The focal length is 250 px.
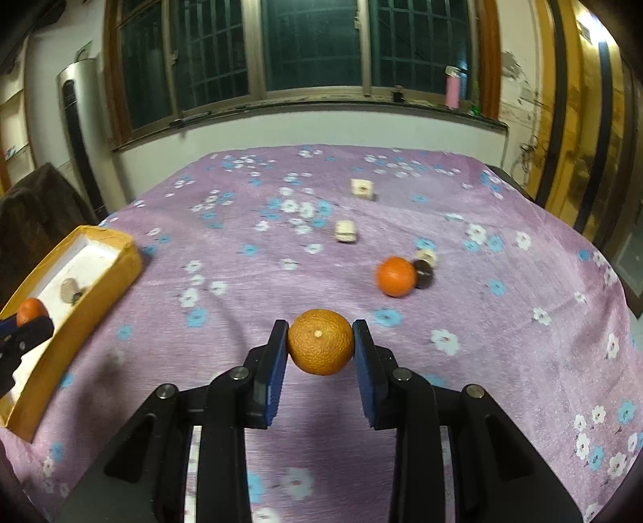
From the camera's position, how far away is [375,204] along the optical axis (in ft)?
1.010

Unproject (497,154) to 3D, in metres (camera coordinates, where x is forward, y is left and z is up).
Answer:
(0.934, -0.925, 0.573)

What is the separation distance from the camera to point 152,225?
331mm

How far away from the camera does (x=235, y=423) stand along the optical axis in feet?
0.179

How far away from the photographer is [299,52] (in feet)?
3.156

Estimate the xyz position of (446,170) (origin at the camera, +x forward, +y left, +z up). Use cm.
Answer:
(41.6, -25.3, 18.7)

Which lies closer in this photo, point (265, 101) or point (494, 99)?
point (494, 99)

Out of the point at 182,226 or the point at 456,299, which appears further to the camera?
the point at 182,226

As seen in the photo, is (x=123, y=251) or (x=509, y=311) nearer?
(x=509, y=311)

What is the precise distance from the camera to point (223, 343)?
17.4 centimetres

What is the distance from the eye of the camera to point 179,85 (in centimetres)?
110.8

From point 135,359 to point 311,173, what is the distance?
1.335ft

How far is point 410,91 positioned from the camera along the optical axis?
928 mm

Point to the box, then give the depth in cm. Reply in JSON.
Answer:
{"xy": [117, 258], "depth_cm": 20.8}

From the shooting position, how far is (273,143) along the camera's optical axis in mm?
1197

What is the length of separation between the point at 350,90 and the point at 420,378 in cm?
133.7

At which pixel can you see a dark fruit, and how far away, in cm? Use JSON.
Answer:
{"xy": [423, 274], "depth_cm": 19.9}

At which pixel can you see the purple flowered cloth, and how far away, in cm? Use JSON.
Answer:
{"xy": [502, 322], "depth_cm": 16.6}

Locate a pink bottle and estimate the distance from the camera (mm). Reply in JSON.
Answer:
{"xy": [451, 87], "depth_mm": 803}

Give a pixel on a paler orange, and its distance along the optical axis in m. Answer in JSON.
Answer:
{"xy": [320, 347], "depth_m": 0.098}

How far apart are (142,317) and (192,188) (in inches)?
13.44
